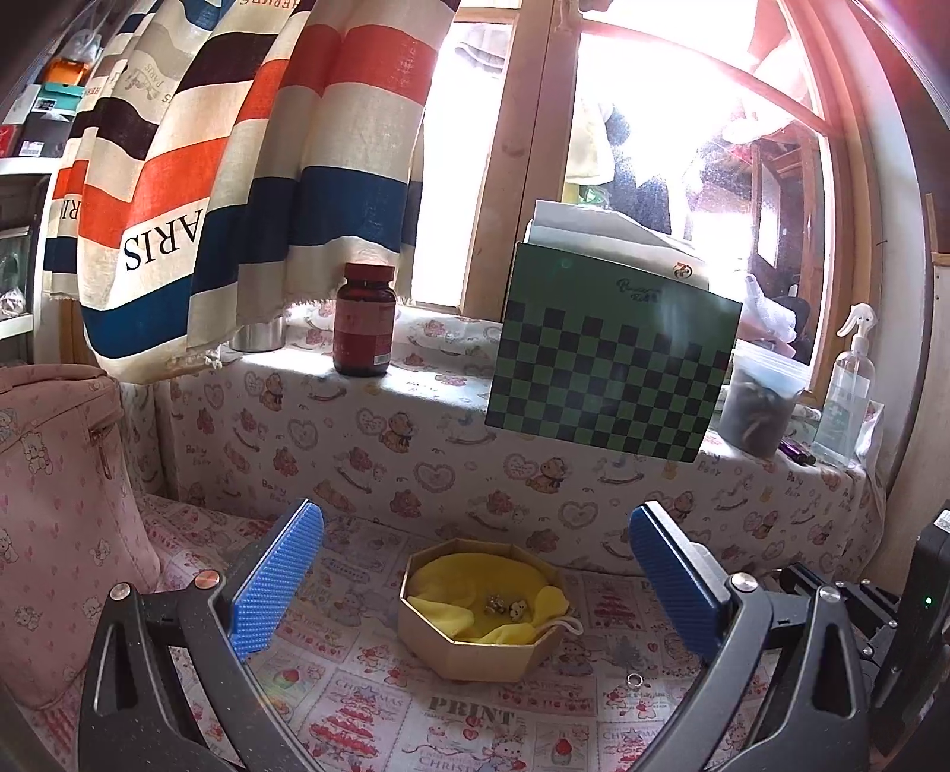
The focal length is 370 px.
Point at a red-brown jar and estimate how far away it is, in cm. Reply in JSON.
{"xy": [364, 317], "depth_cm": 30.6}
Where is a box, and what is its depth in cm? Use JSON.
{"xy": [615, 357], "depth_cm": 23.7}
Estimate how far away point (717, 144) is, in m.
0.747
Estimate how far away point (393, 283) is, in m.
0.333
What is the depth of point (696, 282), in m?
0.241
